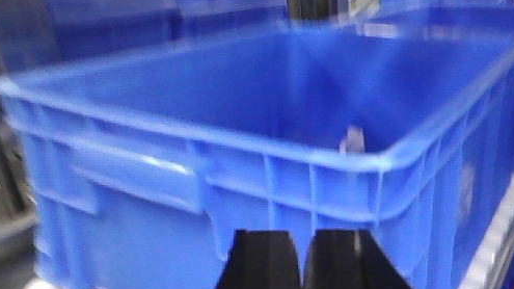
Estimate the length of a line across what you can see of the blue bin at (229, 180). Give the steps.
Actual size ≈ 45.8 cm
Endpoints: (36, 194), (509, 161)
Size in the image = √((509 - 36)² + (194 - 161)²) = 474 px
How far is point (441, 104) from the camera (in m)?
0.64
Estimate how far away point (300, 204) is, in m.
0.26
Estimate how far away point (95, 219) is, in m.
0.37
